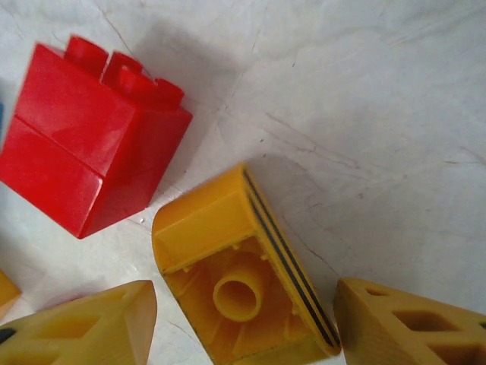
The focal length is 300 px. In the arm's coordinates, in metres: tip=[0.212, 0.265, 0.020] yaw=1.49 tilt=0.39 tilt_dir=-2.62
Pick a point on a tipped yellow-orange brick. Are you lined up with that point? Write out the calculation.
Tipped yellow-orange brick: at (243, 292)
Going straight down, the gripper lands at: (244, 296)
Error right in the image ~ 0.002 m
Error up in the image ~ 0.005 m
Image right, in the arm's axes = (cos(yaw), sin(yaw)) = (cos(1.49), sin(1.49)) = (0.081, 0.997)
Image up, in the arm's axes = (-sin(yaw), cos(yaw)) = (-0.997, 0.081)
Move = error right * image right + error up * image up = 0.002 * (0.081, 0.997) + 0.005 * (-0.997, 0.081) = (-0.005, 0.002) m
New position = tip + move = (0.212, 0.265) + (-0.005, 0.002) = (0.207, 0.267) m
Distance to move = sqrt((-0.005)**2 + 0.002**2) = 0.005 m
Lined up (within 0.02 m)? 0.005 < 0.02, so yes
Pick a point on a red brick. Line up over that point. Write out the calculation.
Red brick: at (87, 145)
Going straight down, the gripper lands at: (244, 296)
Error right in the image ~ -0.033 m
Error up in the image ~ 0.047 m
Image right, in the arm's axes = (cos(yaw), sin(yaw)) = (cos(1.49), sin(1.49)) = (0.081, 0.997)
Image up, in the arm's axes = (-sin(yaw), cos(yaw)) = (-0.997, 0.081)
Move = error right * image right + error up * image up = -0.033 * (0.081, 0.997) + 0.047 * (-0.997, 0.081) = (-0.050, -0.029) m
New position = tip + move = (0.212, 0.265) + (-0.050, -0.029) = (0.162, 0.236) m
Distance to move = sqrt((-0.050)**2 + (-0.029)**2) = 0.058 m
Already lined up (within 0.02 m)? 0.058 >= 0.02, so no
